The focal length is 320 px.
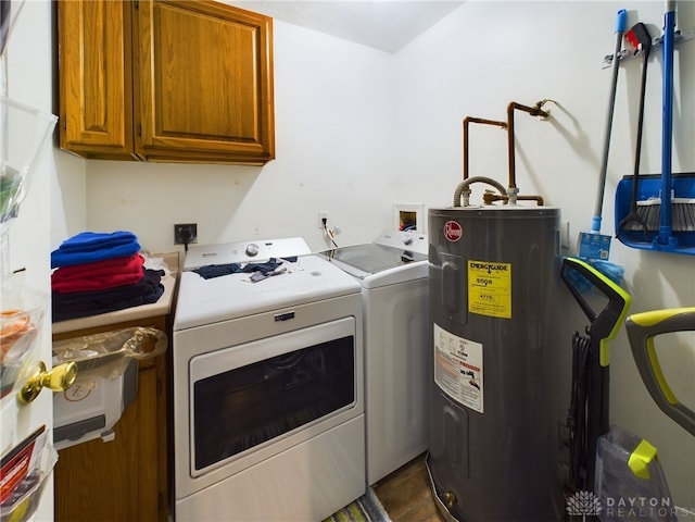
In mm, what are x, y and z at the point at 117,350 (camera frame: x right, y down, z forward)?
(-727, 284, 1016)

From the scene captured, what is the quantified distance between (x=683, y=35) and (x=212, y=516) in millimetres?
2181

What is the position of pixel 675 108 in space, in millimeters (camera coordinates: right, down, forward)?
(1082, -503, 1057)

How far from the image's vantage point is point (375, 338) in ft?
4.51

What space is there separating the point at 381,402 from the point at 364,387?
12 cm

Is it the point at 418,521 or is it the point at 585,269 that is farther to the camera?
the point at 418,521

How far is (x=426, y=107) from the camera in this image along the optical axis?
2068mm

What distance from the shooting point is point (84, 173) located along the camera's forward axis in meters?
1.53

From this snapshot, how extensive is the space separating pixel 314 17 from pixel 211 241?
4.77ft

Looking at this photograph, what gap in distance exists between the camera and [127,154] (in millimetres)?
1445

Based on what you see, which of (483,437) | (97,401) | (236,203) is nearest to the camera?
(97,401)

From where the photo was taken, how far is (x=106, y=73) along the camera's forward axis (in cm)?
127

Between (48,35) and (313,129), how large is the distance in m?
1.27

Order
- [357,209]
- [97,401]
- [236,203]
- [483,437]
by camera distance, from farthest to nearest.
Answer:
1. [357,209]
2. [236,203]
3. [483,437]
4. [97,401]

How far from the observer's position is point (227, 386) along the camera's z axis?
3.55 feet

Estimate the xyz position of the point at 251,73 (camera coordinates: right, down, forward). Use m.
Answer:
(-0.47, -0.91, 1.56)

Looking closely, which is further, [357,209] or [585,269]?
[357,209]

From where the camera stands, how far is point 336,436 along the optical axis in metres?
1.30

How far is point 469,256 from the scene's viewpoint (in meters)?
1.12

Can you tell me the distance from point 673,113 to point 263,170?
5.97 ft

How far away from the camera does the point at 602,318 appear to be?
102 cm

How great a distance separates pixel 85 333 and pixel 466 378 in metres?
1.28

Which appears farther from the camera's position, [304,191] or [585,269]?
[304,191]
